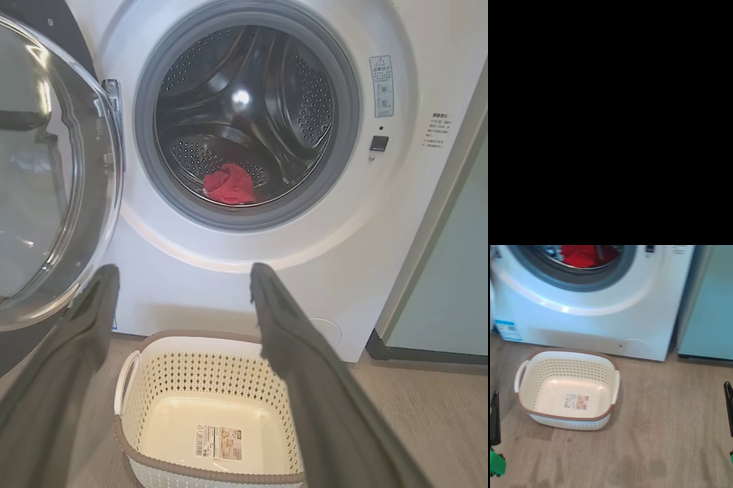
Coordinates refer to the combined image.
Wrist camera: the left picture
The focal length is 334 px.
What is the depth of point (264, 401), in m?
0.62
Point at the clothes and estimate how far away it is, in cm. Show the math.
Position in the image: (229, 185)
Edge pixels: (204, 187), (252, 182)
Size in pixels = √((252 - 204)² + (187 - 182)²) = 48 px
Actual size ≈ 8.0 cm
Distance = focal length × actual size / size in pixels = 334 × 8.0 / 48 = 55.7 cm
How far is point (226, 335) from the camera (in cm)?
59.3
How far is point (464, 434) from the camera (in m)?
0.59
